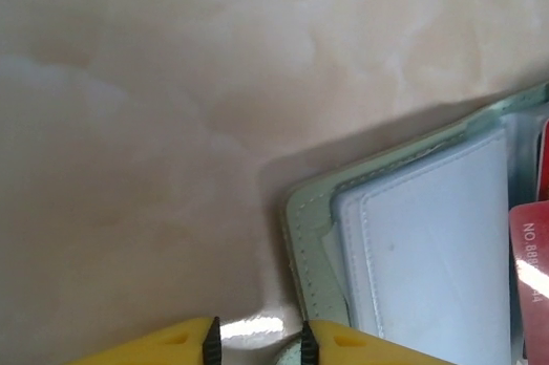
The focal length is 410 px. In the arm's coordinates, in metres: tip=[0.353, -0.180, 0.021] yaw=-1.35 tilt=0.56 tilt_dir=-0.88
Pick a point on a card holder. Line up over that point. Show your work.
Card holder: pixel (423, 231)
Where the gripper would land: (247, 323)
Error right in the image ≈ 0.045 m
Error up in the image ≈ 0.021 m
Image right, in the arm's axes = (cos(yaw), sin(yaw)) = (cos(-1.35), sin(-1.35)) = (0.219, -0.976)
Image up, in the arm's axes = (-sin(yaw), cos(yaw)) = (0.976, 0.219)
Move = error right × image right + error up × image up = 0.045 × (0.219, -0.976) + 0.021 × (0.976, 0.219) = (0.030, -0.039) m
Target = tip + move = (0.353, -0.180) + (0.030, -0.039) = (0.383, -0.219) m
Length of the move = √(0.030² + (-0.039)²) = 0.049 m
Lined up already (within 0.02 m)? 0.049 ≥ 0.02, so no
